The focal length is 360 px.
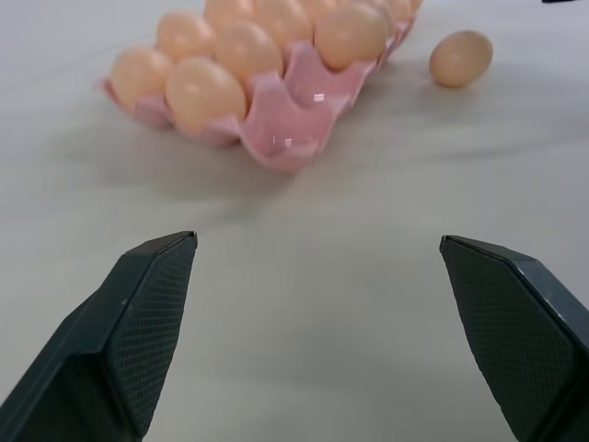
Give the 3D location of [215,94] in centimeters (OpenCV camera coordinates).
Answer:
(-3.3, -5.4, 15.2)

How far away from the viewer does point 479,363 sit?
8.2cm

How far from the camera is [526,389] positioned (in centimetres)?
6.5

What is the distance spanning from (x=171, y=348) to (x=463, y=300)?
71mm

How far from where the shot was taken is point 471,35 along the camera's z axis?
0.715ft

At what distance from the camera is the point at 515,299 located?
68 millimetres

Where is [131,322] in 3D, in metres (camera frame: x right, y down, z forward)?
(-0.028, 0.017, 0.062)

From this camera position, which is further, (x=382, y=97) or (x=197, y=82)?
(x=382, y=97)

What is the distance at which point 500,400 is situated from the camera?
7.4 centimetres

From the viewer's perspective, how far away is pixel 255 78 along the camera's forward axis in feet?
0.553

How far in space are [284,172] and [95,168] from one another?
9.1 centimetres

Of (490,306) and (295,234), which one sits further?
(295,234)

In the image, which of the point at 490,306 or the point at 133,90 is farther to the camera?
the point at 133,90

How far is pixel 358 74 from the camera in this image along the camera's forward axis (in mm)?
183

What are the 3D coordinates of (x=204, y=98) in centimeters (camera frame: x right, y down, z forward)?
(-3.7, -5.2, 15.1)

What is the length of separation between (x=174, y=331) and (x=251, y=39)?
0.473 ft

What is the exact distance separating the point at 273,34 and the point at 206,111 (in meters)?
0.076

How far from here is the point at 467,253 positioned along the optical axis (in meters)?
0.088

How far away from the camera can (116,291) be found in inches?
2.54

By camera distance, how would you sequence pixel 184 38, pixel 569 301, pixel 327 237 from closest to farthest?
pixel 569 301
pixel 327 237
pixel 184 38

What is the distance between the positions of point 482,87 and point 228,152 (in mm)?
179

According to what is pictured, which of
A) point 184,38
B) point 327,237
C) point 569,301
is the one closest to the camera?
point 569,301
